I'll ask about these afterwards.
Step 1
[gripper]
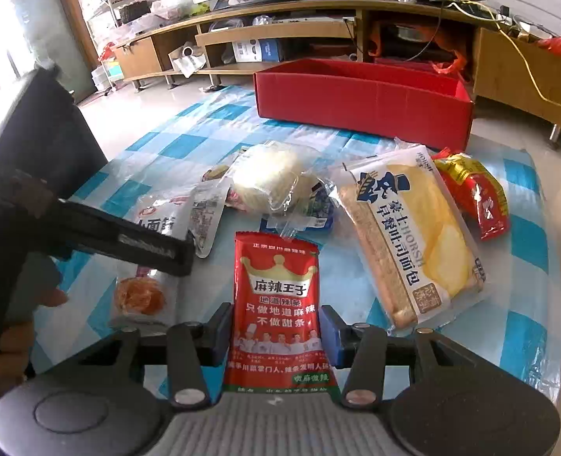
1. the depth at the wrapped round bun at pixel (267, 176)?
About 226 mm.
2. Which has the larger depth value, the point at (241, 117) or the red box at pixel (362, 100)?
The point at (241, 117).
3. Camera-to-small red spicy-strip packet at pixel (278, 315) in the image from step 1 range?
About 128 mm.
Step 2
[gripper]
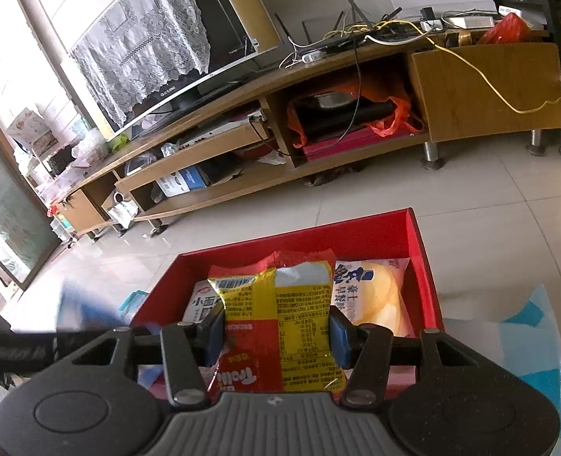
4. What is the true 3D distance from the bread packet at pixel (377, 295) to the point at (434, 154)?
About 691 mm.
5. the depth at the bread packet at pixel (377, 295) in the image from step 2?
About 239 mm.
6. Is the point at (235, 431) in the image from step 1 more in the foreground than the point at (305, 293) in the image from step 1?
Yep.
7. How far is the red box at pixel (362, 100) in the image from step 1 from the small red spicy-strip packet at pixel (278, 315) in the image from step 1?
About 286 mm.
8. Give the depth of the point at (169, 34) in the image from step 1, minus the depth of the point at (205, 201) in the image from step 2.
296 mm.
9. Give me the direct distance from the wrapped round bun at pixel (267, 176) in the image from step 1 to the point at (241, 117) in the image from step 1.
About 249 mm.
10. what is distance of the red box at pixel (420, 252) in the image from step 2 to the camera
About 206 mm.
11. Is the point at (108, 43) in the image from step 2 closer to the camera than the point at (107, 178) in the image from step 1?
Nope.
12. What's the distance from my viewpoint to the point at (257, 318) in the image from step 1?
About 126 mm.
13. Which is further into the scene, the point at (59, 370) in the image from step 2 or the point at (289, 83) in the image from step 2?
The point at (289, 83) in the image from step 2.
